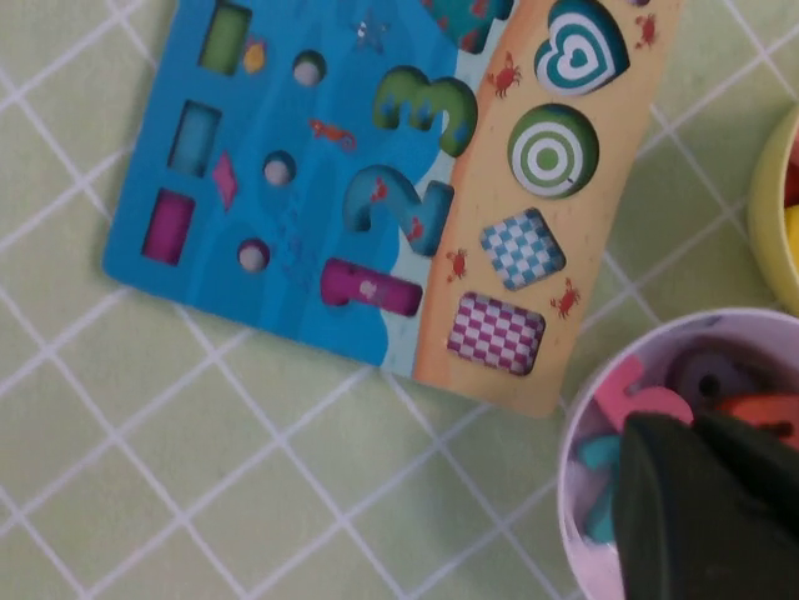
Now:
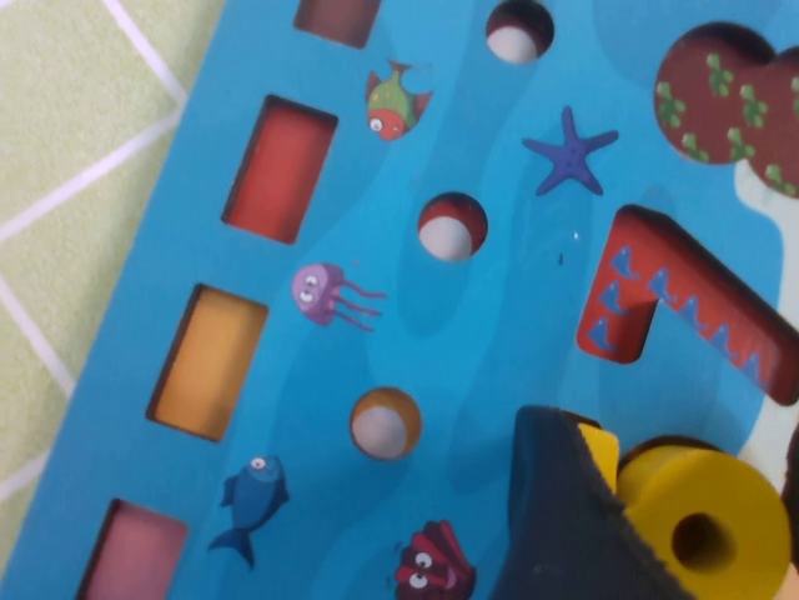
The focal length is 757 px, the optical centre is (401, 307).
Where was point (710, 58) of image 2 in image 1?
out of view
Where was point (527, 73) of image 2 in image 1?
out of view
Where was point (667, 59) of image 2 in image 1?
out of view
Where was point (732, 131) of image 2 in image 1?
out of view
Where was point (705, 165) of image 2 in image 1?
out of view
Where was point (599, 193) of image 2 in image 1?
out of view
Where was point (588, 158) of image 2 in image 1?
out of view
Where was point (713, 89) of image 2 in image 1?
out of view
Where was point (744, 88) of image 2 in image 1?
out of view
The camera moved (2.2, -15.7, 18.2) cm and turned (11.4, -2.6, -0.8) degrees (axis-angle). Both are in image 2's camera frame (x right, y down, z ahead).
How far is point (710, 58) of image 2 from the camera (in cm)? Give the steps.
Same point in image 1: out of view, so can't triangulate
Depth by eye ~ 14.2 cm
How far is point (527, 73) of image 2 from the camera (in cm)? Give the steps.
Same point in image 1: out of view, so can't triangulate
Depth by eye ~ 13.9 cm
